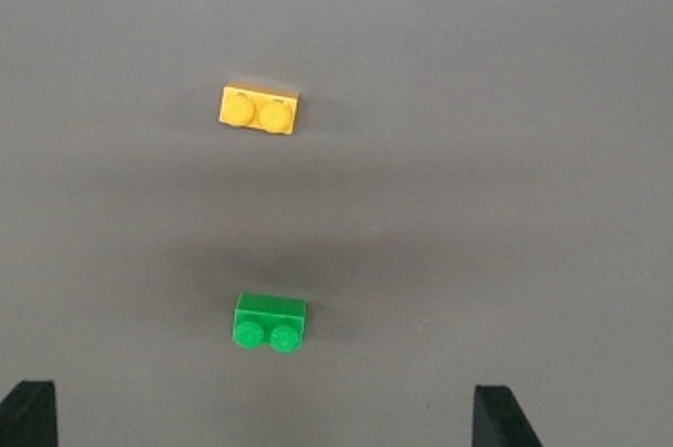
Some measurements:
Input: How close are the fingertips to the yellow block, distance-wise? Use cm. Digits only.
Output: 44
